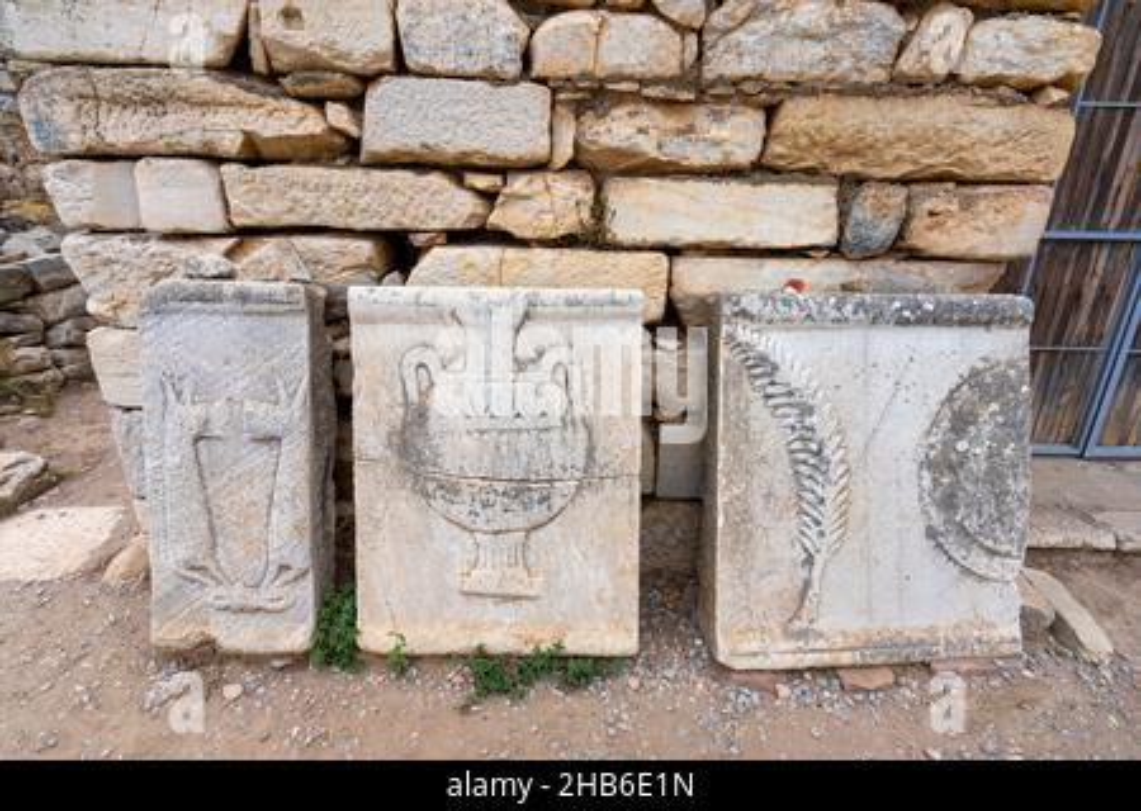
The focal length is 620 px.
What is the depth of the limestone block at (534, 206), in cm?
184.0
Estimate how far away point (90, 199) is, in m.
1.821
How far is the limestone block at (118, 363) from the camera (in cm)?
196.3
